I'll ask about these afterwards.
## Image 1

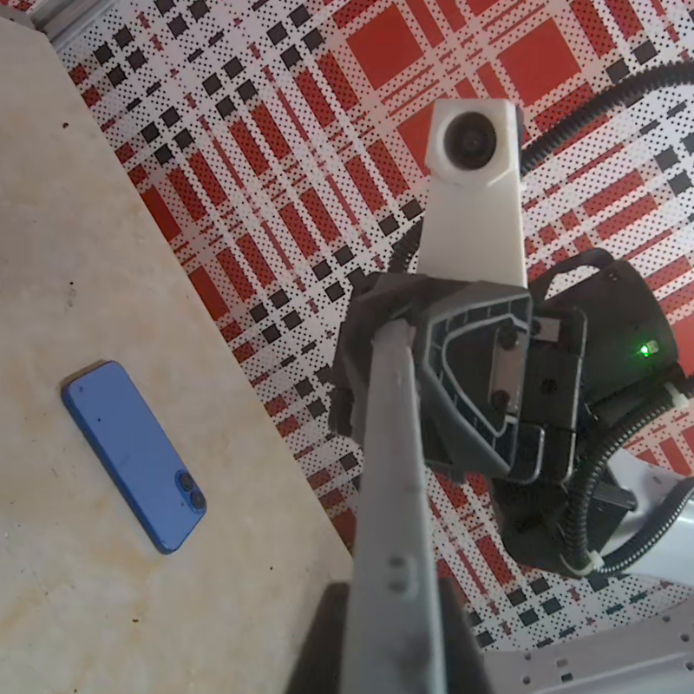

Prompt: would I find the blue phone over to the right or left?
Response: left

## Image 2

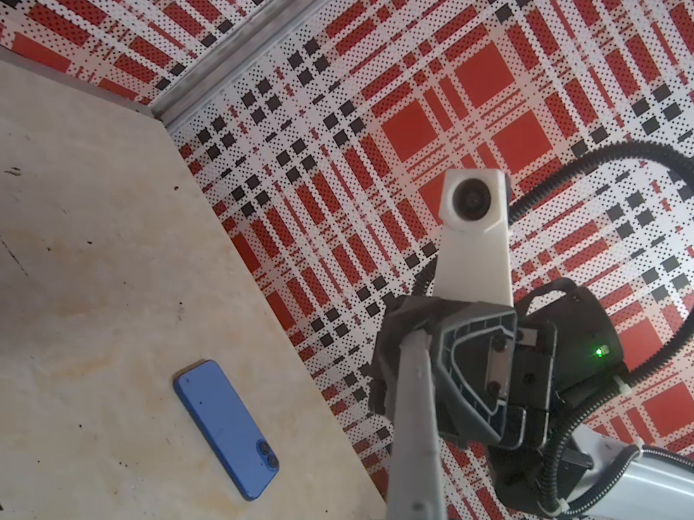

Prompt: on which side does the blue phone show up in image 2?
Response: left

